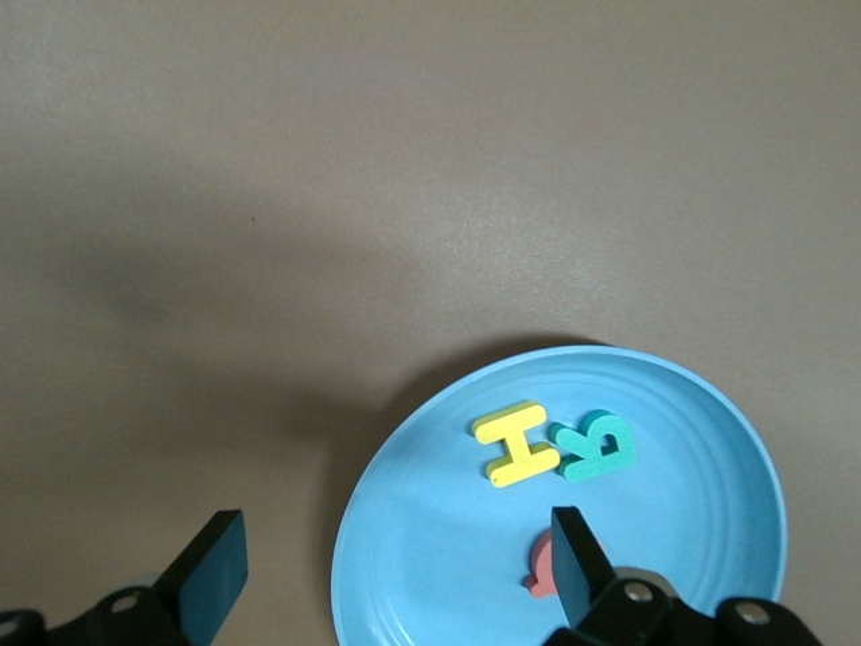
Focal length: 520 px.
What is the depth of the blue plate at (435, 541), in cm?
21.5
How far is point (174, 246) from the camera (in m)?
0.201
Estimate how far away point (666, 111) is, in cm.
21.7
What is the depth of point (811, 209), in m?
0.231
